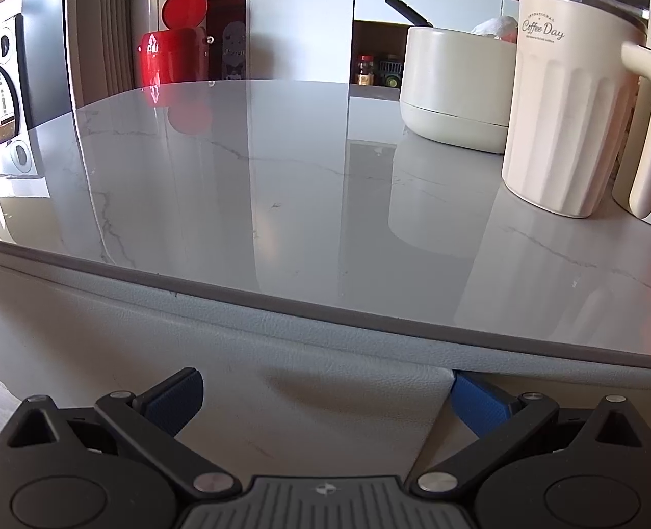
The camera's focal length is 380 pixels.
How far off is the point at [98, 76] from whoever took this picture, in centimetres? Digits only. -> 123.0
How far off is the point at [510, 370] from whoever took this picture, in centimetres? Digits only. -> 13.3
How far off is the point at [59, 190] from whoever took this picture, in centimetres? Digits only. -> 23.0
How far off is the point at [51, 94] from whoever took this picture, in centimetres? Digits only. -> 123.0
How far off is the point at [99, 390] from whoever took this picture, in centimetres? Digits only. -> 18.8
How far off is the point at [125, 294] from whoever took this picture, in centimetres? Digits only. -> 15.9
